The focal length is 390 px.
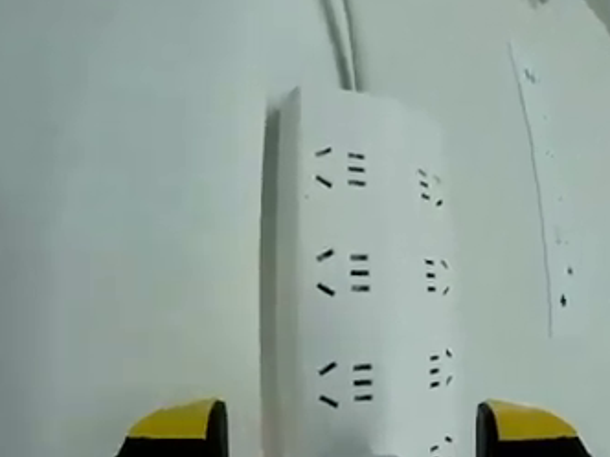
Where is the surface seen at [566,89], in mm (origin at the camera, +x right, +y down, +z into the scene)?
(331, -186, 394)

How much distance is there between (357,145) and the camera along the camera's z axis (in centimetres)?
18.5

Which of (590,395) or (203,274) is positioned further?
(590,395)

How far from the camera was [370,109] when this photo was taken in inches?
7.59

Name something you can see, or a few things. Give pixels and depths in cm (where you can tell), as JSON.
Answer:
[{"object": "power strip", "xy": [361, 322], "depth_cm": 16.5}, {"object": "table", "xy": [11, 224]}]

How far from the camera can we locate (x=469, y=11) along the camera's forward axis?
326mm

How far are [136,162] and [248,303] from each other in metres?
0.081

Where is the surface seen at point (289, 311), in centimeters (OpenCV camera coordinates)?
(-0.7, 3.5, 16.3)

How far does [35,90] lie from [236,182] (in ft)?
0.363

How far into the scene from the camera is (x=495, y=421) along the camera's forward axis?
86mm

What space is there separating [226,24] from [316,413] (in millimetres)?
204

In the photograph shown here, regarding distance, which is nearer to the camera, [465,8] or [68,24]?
[68,24]

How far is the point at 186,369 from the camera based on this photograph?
0.153 m

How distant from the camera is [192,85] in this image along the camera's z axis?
7.10 inches

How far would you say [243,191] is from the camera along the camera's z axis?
184mm

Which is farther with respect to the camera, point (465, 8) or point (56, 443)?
point (465, 8)

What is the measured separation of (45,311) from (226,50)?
0.514 ft

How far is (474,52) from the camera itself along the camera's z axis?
311mm
